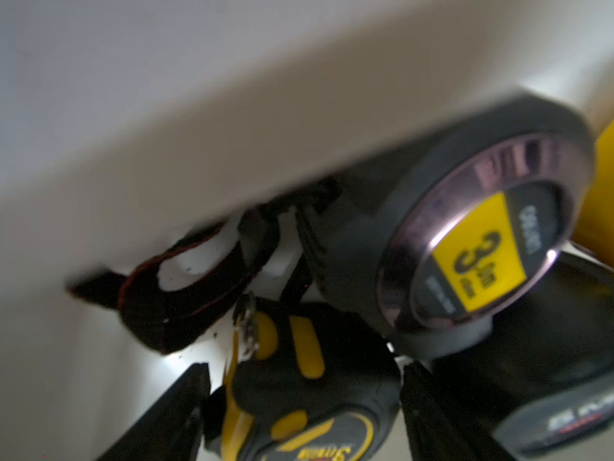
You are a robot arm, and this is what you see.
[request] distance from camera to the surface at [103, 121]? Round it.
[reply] 7 centimetres
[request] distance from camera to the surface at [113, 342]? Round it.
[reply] 9 centimetres
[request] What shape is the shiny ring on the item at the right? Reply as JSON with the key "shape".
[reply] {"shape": "round"}
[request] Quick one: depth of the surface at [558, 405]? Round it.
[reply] 7 centimetres
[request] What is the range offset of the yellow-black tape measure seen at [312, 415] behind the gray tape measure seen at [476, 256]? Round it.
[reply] 2 centimetres
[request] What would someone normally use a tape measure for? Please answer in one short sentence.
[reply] It is used to measure lengths and distances.
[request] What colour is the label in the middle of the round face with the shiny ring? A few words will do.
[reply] Bright yellow
